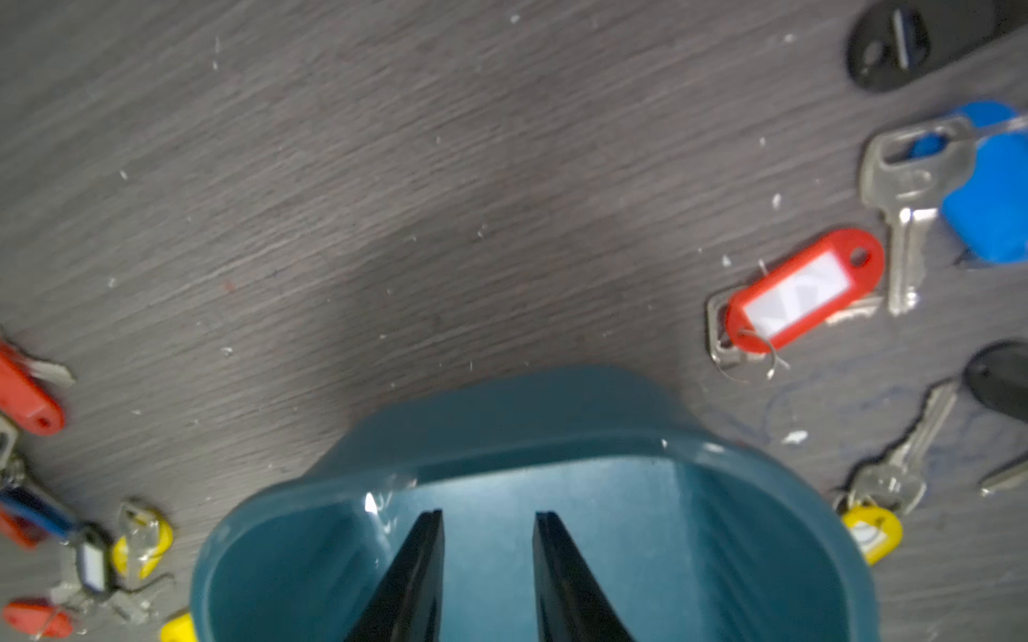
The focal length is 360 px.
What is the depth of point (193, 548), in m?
0.192
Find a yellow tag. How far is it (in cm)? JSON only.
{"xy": [876, 529], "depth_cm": 13.1}
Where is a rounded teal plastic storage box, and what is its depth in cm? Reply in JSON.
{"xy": [719, 553], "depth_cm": 13.1}
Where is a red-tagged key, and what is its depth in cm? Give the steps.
Pixel: (833, 273)
Endpoints: (786, 261), (824, 320)
Size in pixels = sqrt((824 - 786)^2 + (320 - 261)^2) = 70 px
Real size ≈ 2.3 cm
Distance = focal length * real size / size in pixels = 360 * 2.3 / 70 = 11.8 cm
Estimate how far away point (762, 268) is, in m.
0.118
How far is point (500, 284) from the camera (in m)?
0.131
